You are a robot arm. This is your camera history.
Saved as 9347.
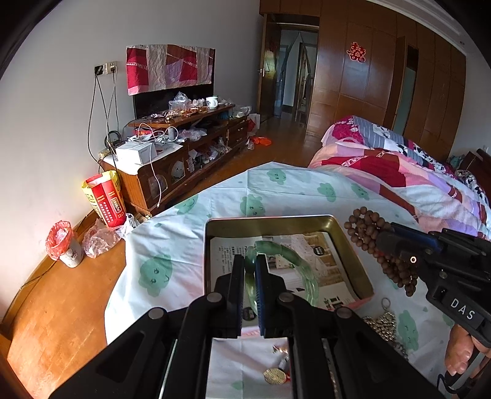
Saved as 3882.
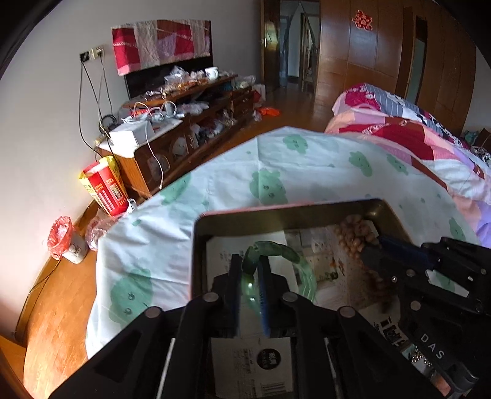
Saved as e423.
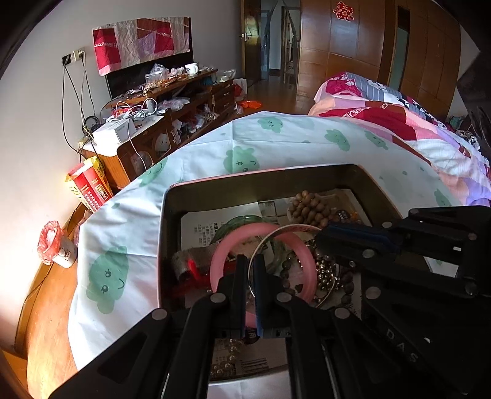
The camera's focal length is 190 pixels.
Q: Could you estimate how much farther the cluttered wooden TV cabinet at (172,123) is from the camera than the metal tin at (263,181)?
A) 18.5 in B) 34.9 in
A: B
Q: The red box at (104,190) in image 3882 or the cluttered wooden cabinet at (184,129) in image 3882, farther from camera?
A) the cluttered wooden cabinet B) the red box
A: A
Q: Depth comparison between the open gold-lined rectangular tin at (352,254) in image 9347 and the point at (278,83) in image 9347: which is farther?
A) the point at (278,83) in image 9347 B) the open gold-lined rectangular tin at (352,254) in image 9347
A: A
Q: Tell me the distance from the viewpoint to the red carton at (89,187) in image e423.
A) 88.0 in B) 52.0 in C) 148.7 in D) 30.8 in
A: D
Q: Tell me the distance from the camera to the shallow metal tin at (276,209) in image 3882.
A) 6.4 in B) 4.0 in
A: A
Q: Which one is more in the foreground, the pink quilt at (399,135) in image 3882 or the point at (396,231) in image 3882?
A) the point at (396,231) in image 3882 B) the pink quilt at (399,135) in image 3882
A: A
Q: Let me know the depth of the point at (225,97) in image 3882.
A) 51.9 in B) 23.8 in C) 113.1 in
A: A
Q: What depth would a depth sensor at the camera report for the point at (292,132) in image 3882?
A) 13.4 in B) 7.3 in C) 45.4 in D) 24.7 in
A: A
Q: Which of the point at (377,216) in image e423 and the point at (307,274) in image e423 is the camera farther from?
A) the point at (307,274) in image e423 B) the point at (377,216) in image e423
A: B
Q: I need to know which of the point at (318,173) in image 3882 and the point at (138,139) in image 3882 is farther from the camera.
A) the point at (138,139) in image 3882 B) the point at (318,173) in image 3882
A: A
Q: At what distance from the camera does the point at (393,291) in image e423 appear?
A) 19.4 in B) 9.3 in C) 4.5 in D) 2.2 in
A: D
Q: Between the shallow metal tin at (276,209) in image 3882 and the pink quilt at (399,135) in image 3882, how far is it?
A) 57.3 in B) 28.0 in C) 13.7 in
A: B
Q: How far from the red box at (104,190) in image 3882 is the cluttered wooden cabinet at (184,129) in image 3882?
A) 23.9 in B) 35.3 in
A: A
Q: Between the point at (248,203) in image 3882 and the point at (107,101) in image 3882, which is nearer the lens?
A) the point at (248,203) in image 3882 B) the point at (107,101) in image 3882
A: A
